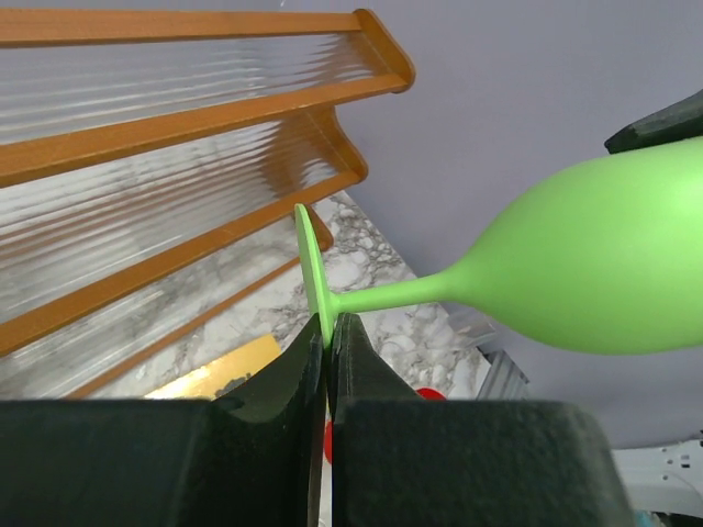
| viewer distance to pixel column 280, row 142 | 646 millimetres |
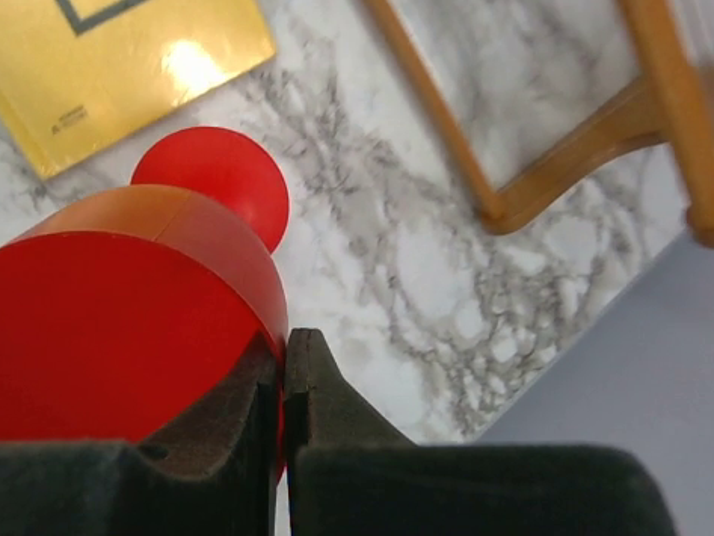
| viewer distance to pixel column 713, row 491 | 408 millimetres |
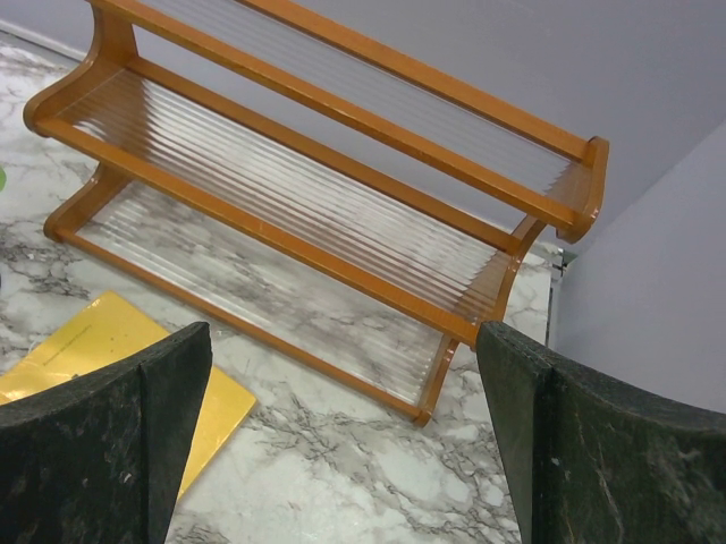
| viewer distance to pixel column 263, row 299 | 558 millimetres |
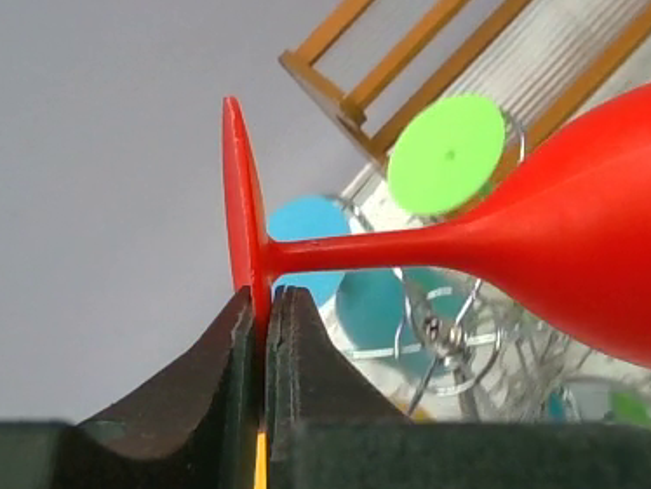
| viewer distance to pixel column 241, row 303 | 131 millimetres |
